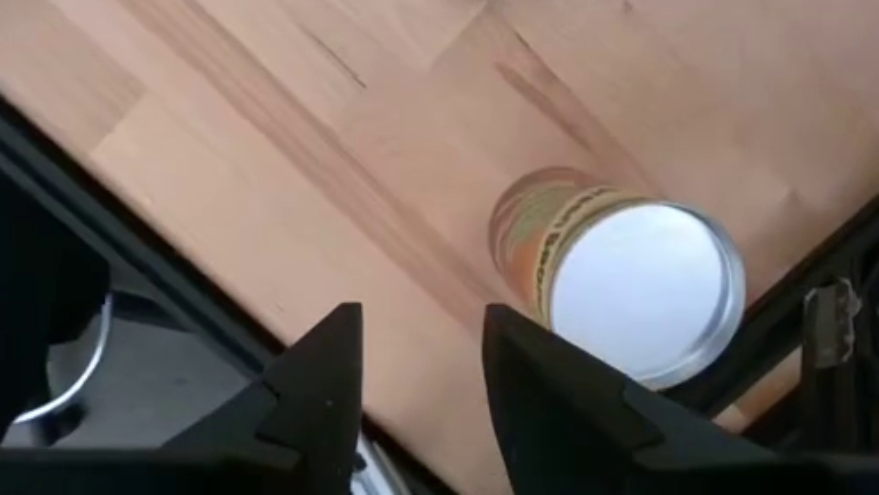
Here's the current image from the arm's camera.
### If you want to line up with the can, is it a left or a right move?
right

### How far must the jaws travel forward to reach the level of the can, in inches?
3 inches

